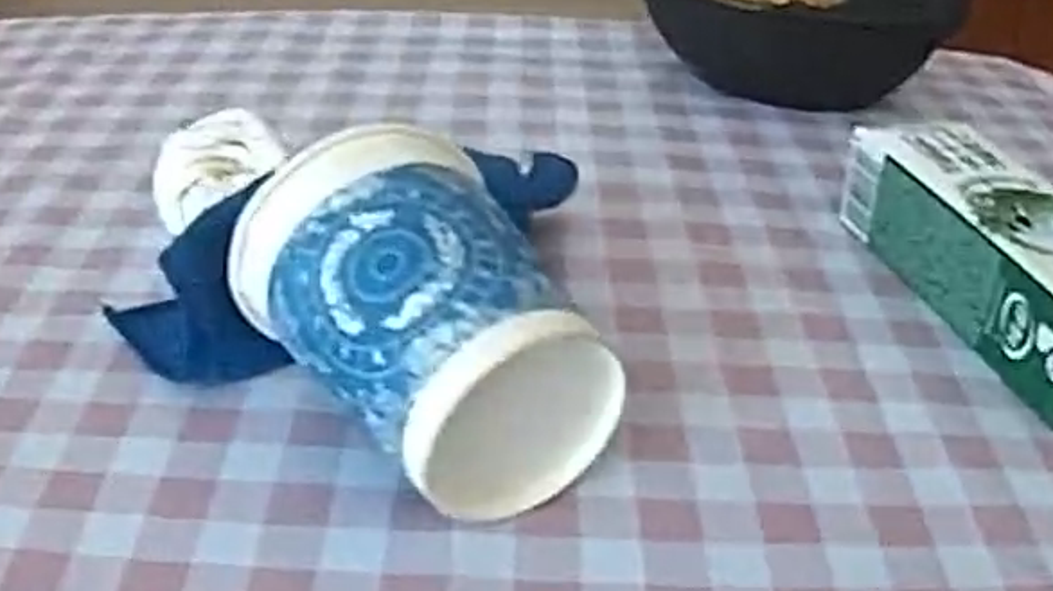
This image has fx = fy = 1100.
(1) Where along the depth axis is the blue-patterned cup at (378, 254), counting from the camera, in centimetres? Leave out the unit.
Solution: 24.1
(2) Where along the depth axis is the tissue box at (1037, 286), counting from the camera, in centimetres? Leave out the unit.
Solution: 28.3
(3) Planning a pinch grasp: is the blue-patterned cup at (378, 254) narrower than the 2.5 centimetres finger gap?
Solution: no
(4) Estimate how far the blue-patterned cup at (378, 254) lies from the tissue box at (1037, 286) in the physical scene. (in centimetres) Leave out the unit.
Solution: 18.4
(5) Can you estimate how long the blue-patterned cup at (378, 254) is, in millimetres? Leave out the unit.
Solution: 103
